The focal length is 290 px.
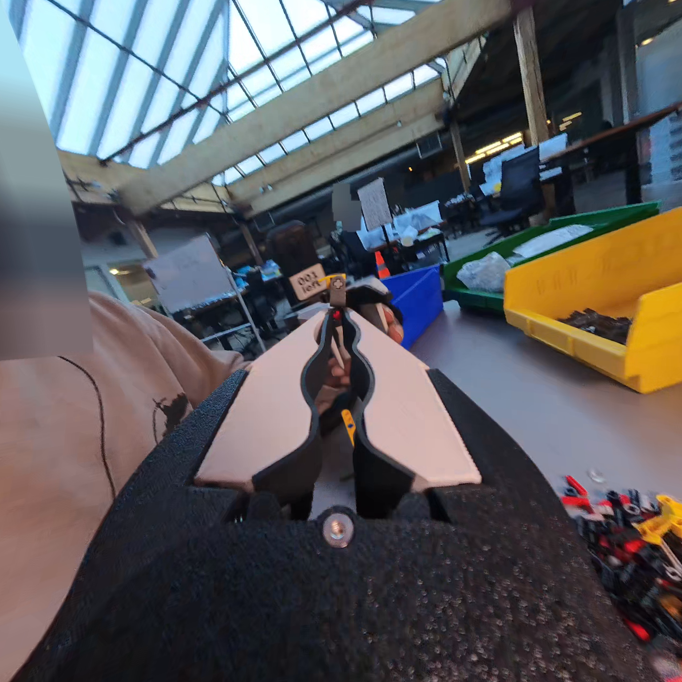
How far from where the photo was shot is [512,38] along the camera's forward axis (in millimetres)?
4848

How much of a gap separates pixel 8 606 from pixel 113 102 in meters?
6.723

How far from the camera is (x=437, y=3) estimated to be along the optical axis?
4.138m

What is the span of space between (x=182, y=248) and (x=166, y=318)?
10.250 feet

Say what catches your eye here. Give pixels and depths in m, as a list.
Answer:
- small brick assembly [337,295]: 0.145 m

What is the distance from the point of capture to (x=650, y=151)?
4422 mm

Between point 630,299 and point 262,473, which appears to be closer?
point 262,473

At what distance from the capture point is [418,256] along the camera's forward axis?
9.631 ft

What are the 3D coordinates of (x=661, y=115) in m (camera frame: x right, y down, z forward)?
(2.426, -1.707, 2.224)

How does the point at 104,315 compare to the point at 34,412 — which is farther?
the point at 104,315

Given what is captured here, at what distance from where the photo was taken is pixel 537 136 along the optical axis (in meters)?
4.435

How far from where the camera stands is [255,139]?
4903 mm

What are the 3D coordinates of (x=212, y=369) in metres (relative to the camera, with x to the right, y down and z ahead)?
(-0.194, 0.044, 0.440)

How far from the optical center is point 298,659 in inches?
1.51

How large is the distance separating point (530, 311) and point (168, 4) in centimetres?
647.5

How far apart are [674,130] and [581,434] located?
6.416m

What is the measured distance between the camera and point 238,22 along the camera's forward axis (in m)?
4.631

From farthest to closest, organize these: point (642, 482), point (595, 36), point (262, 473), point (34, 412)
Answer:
1. point (595, 36)
2. point (34, 412)
3. point (642, 482)
4. point (262, 473)
